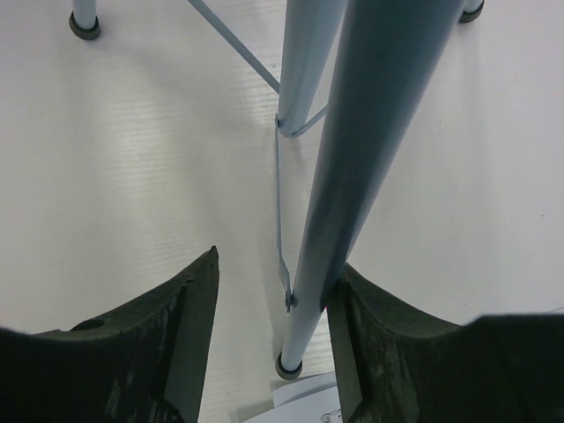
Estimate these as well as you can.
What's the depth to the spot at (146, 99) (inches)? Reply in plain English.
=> I'd say 10.6 in.
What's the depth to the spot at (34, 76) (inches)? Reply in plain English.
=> I'd say 10.5 in.
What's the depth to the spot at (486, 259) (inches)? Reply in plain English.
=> I'd say 10.8 in.
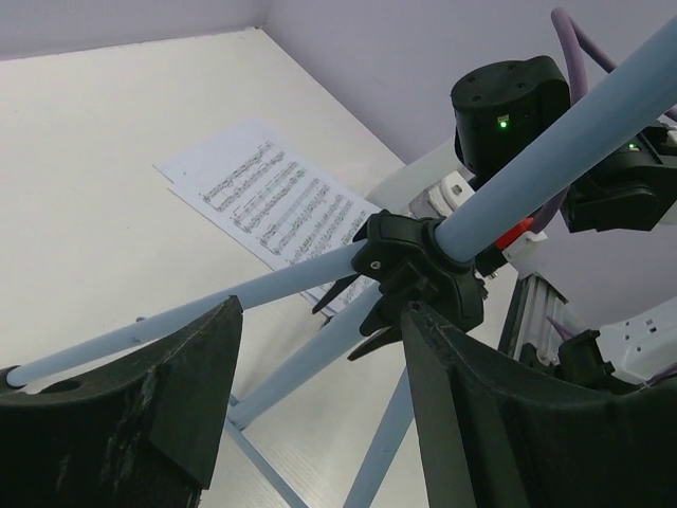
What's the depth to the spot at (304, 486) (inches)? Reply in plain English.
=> I'd say 14.8 in.
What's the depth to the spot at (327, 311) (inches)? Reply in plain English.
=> I'd say 19.8 in.
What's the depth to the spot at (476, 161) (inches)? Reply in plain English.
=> I'd say 11.5 in.
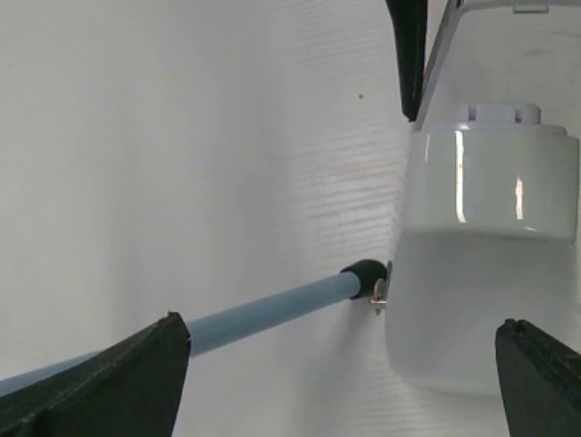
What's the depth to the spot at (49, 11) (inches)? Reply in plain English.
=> I'd say 17.2 in.
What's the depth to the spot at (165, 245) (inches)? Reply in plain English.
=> I'd say 14.6 in.
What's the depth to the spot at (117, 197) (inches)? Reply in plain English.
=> I'd say 15.2 in.
